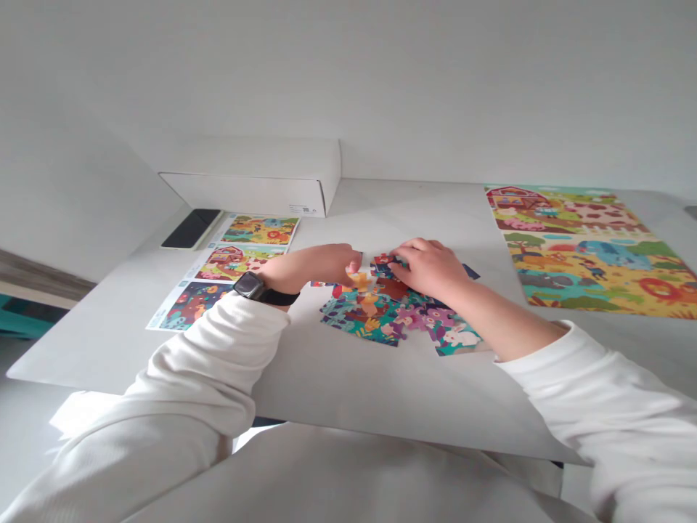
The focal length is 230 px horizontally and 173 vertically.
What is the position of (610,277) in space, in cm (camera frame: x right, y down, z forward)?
(49.7, 4.0, 43.4)

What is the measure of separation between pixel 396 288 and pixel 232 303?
0.864 feet

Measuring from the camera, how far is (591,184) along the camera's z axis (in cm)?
80.9

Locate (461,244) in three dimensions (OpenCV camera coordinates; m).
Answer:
(0.239, -0.046, 0.485)

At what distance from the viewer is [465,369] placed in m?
0.312

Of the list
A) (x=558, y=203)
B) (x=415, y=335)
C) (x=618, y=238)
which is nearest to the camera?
(x=415, y=335)

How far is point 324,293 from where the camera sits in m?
0.407

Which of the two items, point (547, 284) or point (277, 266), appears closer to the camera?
point (277, 266)

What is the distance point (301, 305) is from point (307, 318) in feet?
0.112

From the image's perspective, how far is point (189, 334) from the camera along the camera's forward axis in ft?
0.841

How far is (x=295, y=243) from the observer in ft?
1.650

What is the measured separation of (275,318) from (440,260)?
24.8 centimetres

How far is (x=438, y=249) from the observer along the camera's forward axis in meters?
0.353

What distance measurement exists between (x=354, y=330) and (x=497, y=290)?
0.276m

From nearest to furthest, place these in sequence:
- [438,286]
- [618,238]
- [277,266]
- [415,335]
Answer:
[277,266], [438,286], [415,335], [618,238]

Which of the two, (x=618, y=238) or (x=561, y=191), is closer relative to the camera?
(x=618, y=238)

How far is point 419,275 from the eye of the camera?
339 millimetres

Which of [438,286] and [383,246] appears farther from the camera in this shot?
[383,246]

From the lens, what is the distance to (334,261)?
0.328 meters

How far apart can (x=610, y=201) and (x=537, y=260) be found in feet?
1.202

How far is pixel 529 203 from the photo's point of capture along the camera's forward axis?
0.582 metres

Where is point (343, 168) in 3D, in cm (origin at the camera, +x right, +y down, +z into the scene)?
(-1.4, -36.5, 69.1)

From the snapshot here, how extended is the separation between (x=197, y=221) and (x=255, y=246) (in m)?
0.256
